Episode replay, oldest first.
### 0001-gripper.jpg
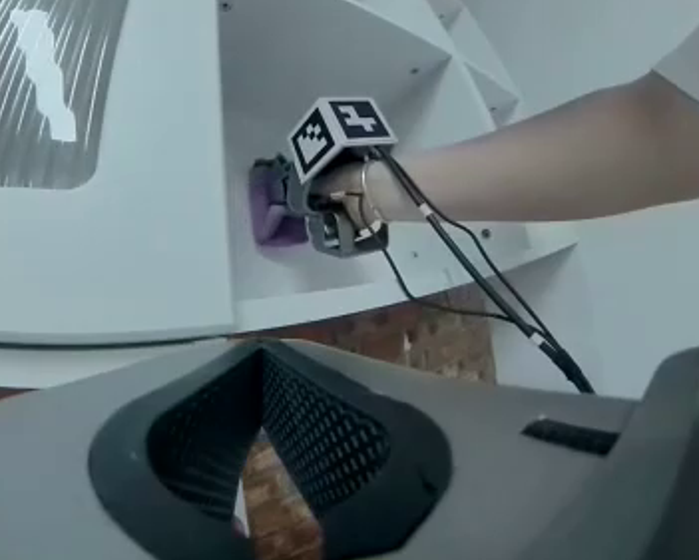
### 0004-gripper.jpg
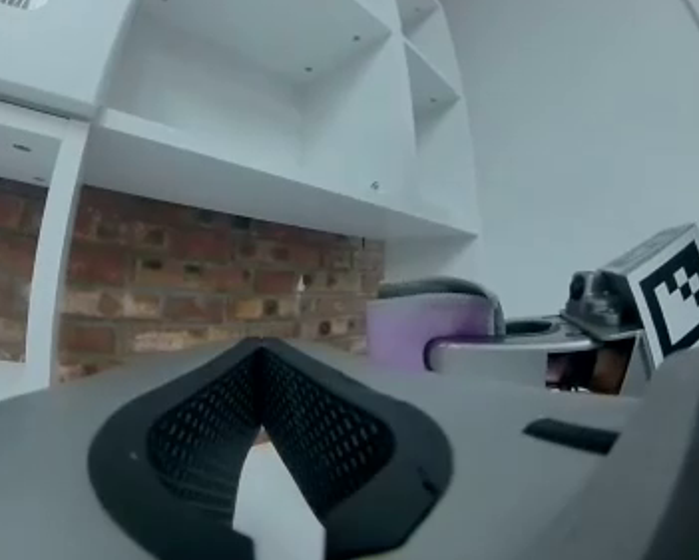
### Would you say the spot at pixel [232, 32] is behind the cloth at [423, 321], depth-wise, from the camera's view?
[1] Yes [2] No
[1] Yes

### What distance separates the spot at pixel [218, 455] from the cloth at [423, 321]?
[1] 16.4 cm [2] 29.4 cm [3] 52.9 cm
[1] 16.4 cm

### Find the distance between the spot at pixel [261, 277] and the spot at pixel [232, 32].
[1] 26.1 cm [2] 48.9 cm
[2] 48.9 cm

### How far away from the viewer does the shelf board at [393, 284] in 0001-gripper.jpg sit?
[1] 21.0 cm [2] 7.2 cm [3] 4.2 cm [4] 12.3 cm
[1] 21.0 cm

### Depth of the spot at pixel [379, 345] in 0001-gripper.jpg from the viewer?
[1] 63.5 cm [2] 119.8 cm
[1] 63.5 cm

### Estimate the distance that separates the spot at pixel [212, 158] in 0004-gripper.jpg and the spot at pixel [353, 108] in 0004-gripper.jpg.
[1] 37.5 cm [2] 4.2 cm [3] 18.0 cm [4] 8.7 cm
[1] 37.5 cm

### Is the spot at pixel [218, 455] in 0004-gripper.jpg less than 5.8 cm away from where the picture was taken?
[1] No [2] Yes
[1] No

